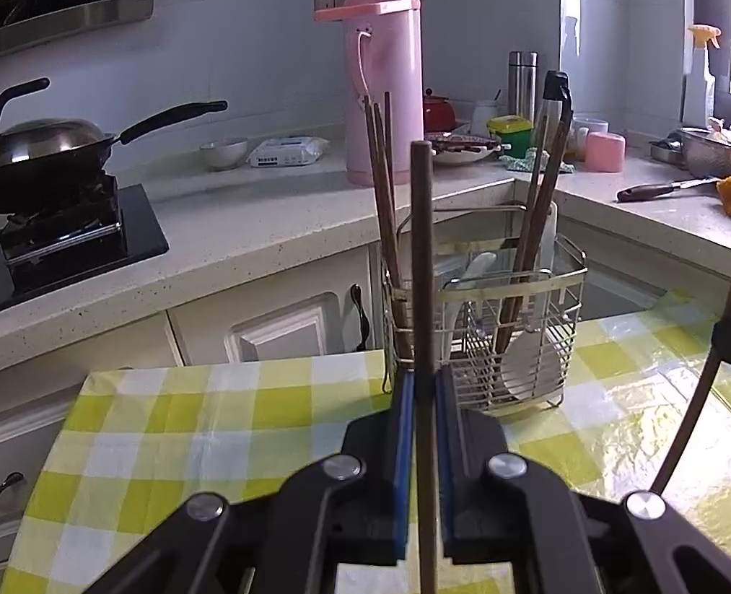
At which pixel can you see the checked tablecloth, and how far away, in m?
(195, 432), 0.386 m

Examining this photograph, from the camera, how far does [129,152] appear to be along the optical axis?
0.89 metres

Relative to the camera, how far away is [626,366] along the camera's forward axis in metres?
0.41

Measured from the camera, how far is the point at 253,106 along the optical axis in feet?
3.29

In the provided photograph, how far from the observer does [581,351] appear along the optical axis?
0.45 metres

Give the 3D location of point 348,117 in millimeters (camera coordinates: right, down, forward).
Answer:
(-32, -289, 681)

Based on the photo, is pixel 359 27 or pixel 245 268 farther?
pixel 359 27

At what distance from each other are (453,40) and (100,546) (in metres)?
1.22

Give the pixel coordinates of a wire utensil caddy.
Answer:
[561,288]

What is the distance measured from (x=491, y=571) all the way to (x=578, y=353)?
27.6 cm

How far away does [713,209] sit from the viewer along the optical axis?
0.54m

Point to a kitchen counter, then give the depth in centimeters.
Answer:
(254, 215), 61.9 centimeters

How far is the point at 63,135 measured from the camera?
53.3 centimetres

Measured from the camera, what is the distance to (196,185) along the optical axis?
81.8 centimetres

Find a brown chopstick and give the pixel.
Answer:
[424,302]

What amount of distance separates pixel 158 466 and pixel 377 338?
0.43 meters

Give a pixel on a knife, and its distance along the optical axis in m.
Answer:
[664,190], 0.586 m

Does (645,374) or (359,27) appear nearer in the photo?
(645,374)

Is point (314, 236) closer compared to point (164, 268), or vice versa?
point (164, 268)

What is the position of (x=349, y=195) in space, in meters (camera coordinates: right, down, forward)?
(-0.026, -0.156, 0.673)

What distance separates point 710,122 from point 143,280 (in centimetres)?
103.3

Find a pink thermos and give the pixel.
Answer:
(383, 79)

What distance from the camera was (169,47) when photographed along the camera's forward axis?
0.83 m
